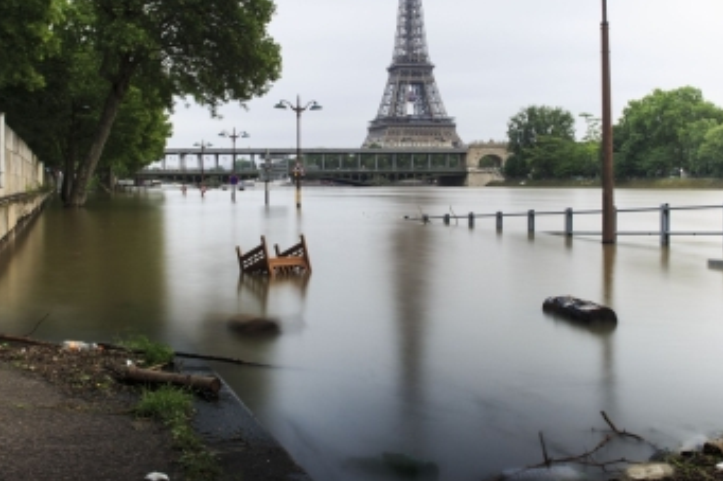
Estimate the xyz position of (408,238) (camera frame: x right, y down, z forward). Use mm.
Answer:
(1255, -72, 24017)

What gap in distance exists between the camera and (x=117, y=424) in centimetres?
487

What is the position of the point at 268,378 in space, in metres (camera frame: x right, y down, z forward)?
(-0.77, 1.12, 7.38)

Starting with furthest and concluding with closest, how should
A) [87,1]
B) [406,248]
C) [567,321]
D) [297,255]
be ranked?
[87,1], [406,248], [297,255], [567,321]

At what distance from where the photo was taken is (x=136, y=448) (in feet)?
14.6

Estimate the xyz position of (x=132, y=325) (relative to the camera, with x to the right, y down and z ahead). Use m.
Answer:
(-2.42, 0.89, 9.46)

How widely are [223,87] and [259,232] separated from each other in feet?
41.9

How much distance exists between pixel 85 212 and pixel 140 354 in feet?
96.2

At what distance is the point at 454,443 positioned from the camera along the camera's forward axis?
5.66 m

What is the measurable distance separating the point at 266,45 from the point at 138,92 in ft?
36.5

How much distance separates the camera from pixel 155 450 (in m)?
4.41

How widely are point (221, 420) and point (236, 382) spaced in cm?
204

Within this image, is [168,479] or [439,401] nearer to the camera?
[168,479]

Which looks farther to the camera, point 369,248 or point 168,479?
point 369,248

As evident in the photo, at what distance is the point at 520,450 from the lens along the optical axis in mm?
5582

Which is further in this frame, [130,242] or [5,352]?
[130,242]

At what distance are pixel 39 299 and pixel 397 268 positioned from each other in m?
7.05

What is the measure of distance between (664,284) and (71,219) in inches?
867

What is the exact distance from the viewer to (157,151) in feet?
256

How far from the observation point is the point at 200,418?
203 inches

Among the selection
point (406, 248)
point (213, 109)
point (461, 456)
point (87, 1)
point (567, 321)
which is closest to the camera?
point (461, 456)

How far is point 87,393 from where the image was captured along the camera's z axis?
18.6 feet

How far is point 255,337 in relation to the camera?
360 inches
